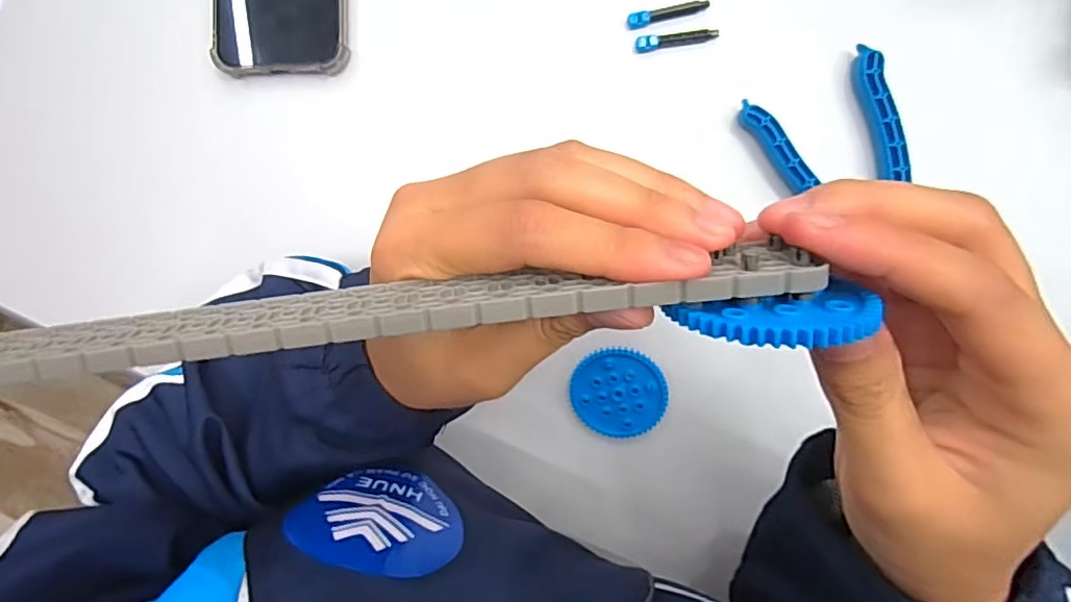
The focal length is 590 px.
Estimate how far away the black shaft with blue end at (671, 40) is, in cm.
32.3
